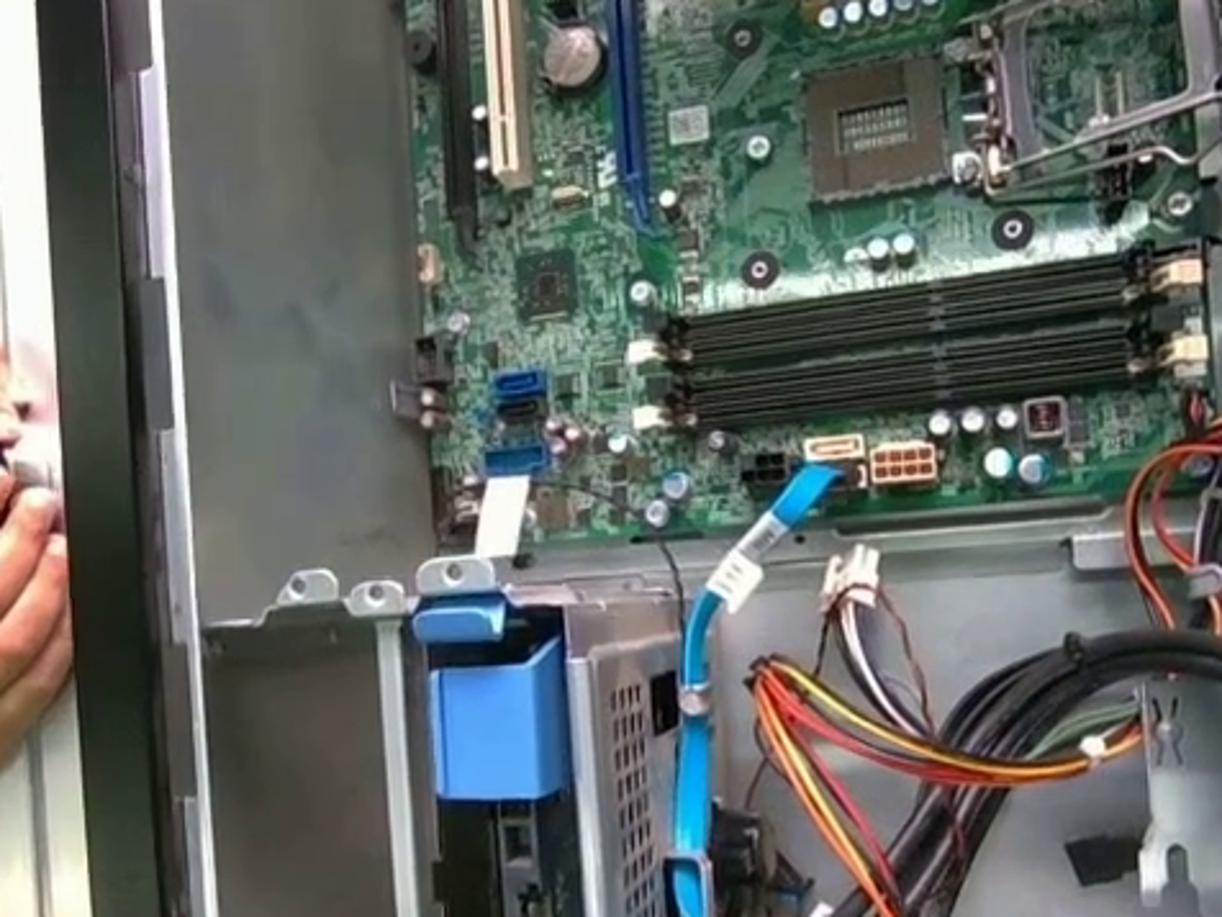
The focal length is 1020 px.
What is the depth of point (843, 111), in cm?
30.9
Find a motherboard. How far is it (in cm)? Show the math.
Position in the image: (761, 217)
Endpoints: (419, 251), (1202, 251)
Apparent span = 1202 − 419 = 783 px
Physical span ≈ 24.0 cm
Depth = focal length × physical span ÷ apparent span = 1020 × 24.0 ÷ 783 = 31.3 cm
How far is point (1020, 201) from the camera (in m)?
0.29
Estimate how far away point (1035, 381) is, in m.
0.29
